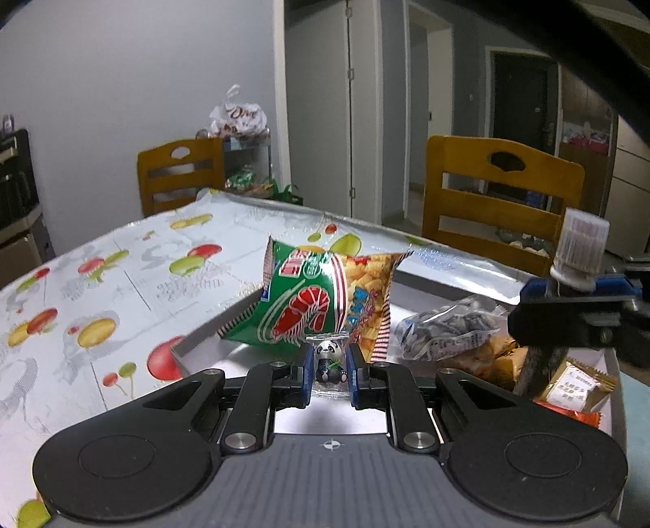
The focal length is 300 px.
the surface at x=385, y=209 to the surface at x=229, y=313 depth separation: 2372 mm
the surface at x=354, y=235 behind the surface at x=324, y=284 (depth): 205 mm
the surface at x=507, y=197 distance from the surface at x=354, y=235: 3287 mm
